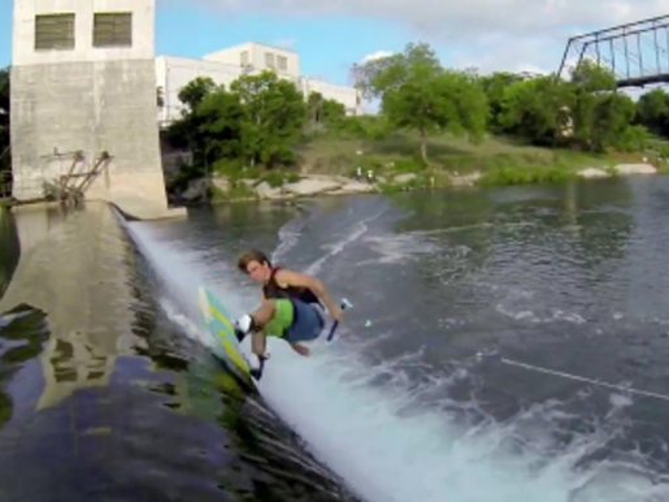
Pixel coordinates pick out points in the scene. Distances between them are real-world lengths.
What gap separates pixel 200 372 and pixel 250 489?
9.56ft

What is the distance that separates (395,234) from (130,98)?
63.8 feet

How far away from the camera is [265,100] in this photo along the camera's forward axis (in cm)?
4946

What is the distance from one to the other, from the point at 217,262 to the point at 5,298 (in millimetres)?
8507

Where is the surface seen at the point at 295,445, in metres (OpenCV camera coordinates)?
(-0.33, 1.65, 6.70)

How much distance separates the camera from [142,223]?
35073mm

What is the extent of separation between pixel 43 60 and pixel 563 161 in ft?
122

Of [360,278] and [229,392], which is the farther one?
[360,278]

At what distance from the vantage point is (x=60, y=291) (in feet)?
38.4

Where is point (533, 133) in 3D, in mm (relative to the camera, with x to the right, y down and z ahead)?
(16941, -10022, 67416)

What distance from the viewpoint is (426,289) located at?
1528cm

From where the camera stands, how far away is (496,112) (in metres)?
73.4

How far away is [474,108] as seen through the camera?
5430cm

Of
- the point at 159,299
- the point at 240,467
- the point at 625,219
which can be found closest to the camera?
the point at 240,467

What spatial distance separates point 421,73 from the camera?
55015 mm

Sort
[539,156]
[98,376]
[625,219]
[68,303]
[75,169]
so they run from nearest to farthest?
[98,376], [68,303], [625,219], [75,169], [539,156]

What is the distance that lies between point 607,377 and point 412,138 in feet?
182

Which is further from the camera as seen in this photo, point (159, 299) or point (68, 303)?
point (159, 299)

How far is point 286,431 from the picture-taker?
710 cm

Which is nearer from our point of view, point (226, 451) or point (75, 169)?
point (226, 451)

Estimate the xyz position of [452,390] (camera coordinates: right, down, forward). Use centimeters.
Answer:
(139, 164, 929)

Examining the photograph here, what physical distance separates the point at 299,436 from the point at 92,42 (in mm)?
35379

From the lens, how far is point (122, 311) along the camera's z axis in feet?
32.7
